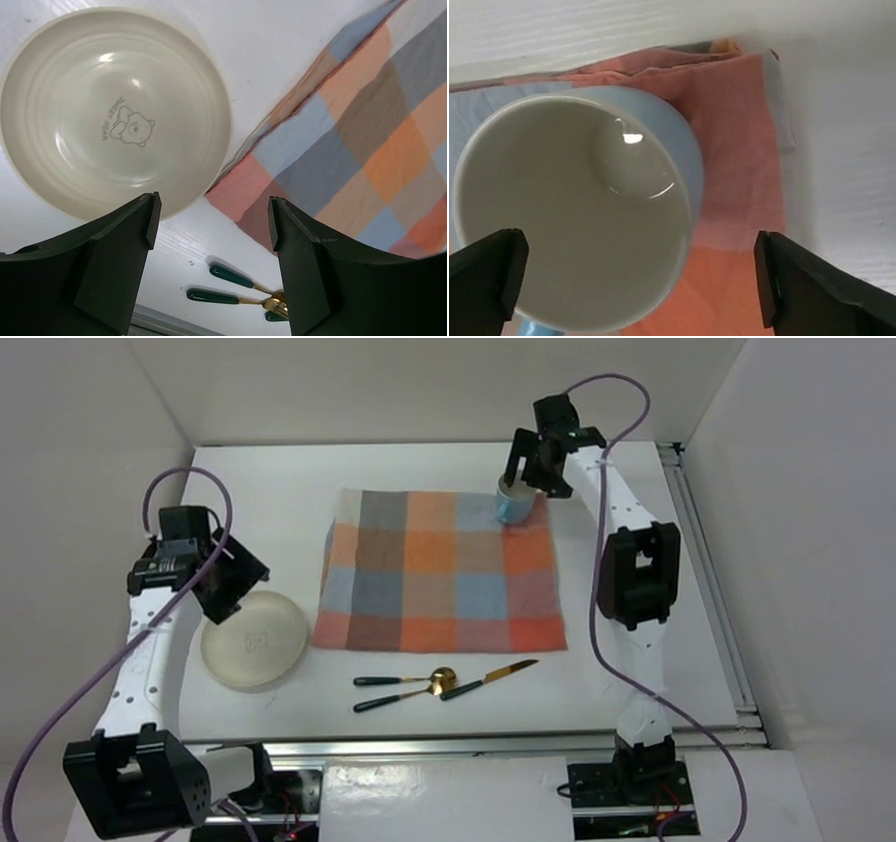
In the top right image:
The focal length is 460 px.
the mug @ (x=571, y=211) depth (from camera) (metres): 0.209
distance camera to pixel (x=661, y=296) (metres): 0.145
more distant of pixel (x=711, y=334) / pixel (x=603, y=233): pixel (x=711, y=334)
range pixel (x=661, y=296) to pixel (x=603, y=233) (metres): 0.072
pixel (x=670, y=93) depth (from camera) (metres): 0.216
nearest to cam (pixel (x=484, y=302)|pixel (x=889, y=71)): pixel (x=484, y=302)
